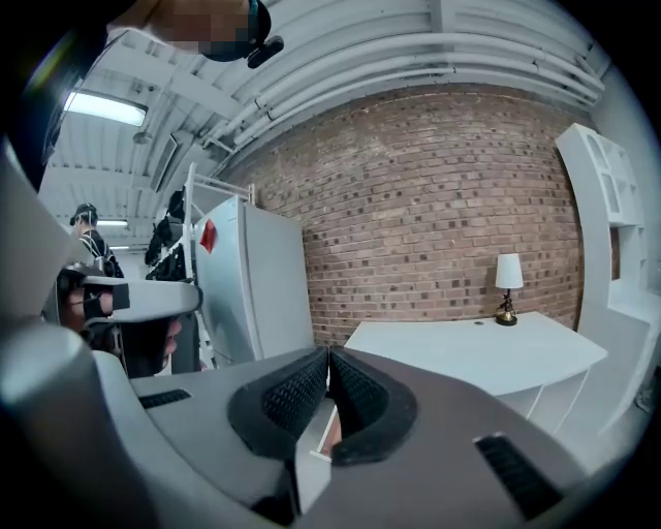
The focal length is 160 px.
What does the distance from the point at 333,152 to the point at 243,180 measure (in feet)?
3.616

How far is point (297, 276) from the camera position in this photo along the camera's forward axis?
103.1 centimetres

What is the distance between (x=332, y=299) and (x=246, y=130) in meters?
1.719

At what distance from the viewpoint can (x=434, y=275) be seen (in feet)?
2.771

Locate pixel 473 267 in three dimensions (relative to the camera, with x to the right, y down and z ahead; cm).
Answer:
(84.4, 1.6, 74.5)

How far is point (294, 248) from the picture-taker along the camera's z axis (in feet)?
3.362

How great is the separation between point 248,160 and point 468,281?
230.2 cm

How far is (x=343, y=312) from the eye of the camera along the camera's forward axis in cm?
108.9

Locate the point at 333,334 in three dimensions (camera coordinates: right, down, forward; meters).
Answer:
(0.006, 0.533, 1.131)

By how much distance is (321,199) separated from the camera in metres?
1.117

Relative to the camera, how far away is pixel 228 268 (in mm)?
650

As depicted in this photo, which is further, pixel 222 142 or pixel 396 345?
pixel 222 142

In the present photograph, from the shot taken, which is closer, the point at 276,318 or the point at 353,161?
the point at 276,318

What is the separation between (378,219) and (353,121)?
0.860 m

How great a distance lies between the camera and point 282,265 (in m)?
0.892

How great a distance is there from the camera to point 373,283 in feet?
3.268

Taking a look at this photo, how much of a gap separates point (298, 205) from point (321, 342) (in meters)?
1.123

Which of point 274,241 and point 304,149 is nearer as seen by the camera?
point 274,241

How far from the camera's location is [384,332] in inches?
32.94

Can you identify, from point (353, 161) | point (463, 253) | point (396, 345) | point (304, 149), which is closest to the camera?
point (396, 345)

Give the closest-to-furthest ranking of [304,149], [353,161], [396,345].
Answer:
[396,345] < [353,161] < [304,149]

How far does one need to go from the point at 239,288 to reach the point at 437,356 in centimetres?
90.1

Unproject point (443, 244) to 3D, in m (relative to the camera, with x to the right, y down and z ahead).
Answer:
(0.666, -0.120, 0.815)
